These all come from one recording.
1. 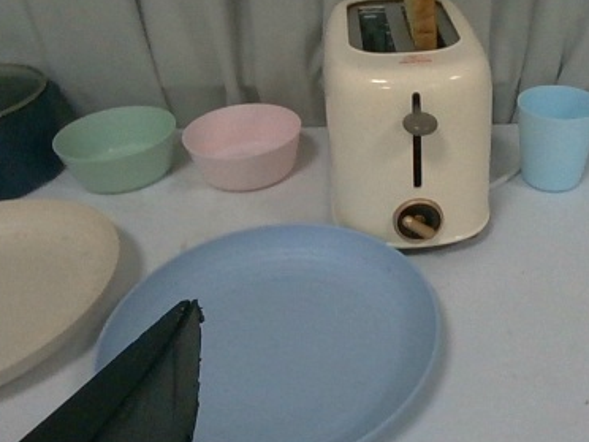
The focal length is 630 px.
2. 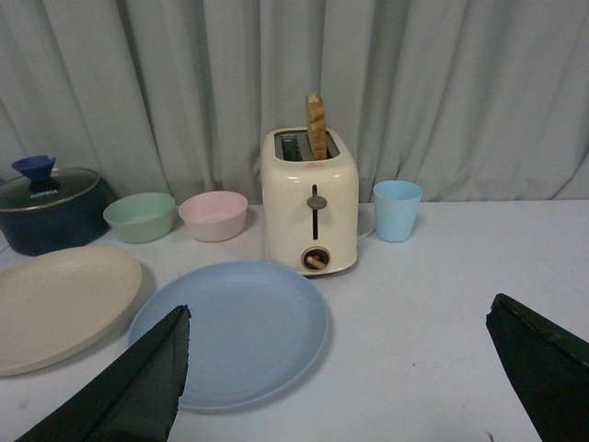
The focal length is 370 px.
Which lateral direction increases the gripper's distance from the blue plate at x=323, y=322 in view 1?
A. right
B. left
A.
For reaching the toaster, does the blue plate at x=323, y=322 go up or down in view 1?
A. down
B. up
B.
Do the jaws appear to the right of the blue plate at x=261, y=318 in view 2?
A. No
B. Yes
B.
